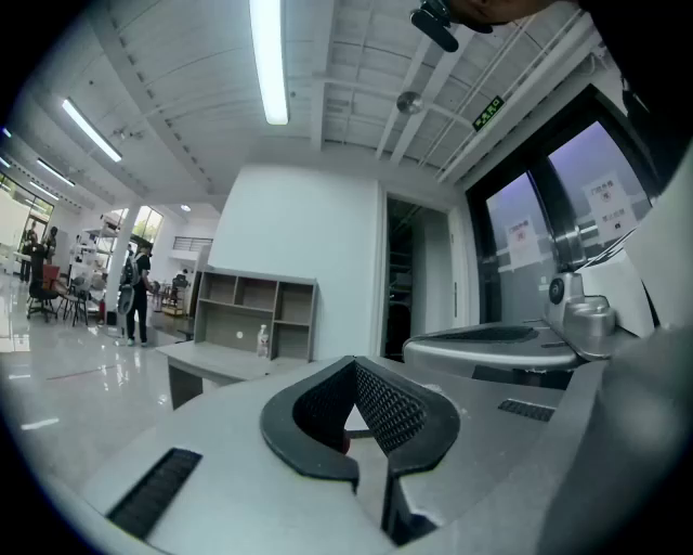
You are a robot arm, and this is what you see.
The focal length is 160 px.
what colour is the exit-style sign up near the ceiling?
Green and black

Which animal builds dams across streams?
Beavers build dams across streams using branches and mud.

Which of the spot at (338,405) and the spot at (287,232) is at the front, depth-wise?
The spot at (338,405), I think.

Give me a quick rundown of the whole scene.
It's a fisheye view inside a bright, white-ceilinged workshop or office with a shiny floor and strip lights. A grey gripper with dark textured pads fills the foreground, with a desk and shelf unit against a white wall behind it. Someone in dark clothes stands off to the left, and there are dark-framed glass doors with paper notices on the right.

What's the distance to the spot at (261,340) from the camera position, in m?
0.97 m from the camera.

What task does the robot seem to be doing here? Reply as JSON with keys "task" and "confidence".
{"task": "unclear, the gripper isn't visibly handling any object", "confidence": "low"}

